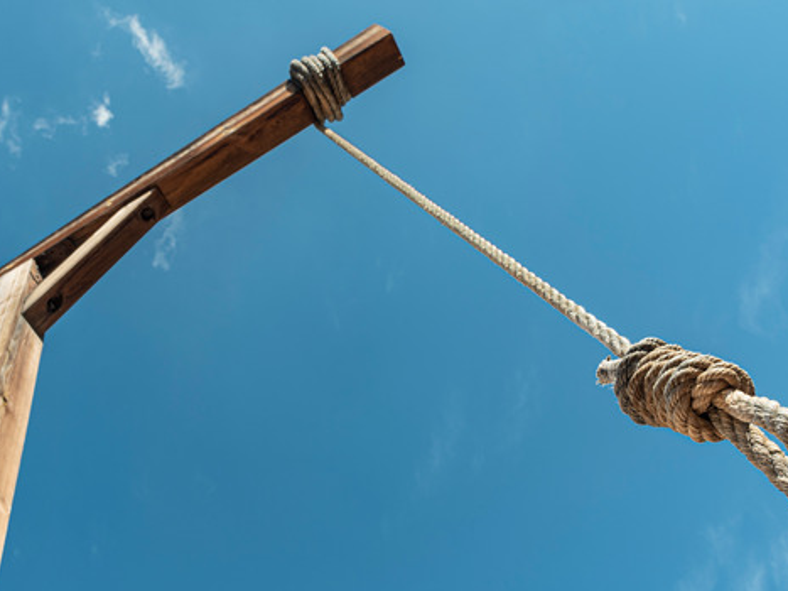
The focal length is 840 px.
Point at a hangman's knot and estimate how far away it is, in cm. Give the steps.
Location: (674, 387)
Endpoints: (598, 372), (755, 394)
Size in the image = sqrt((755 - 598)^2 + (394 - 372)^2) = 159 px
Real size ≈ 17.0 cm
Distance from the camera = focal length * real size / size in the image = 840 * 17.0 / 159 = 89.8 cm
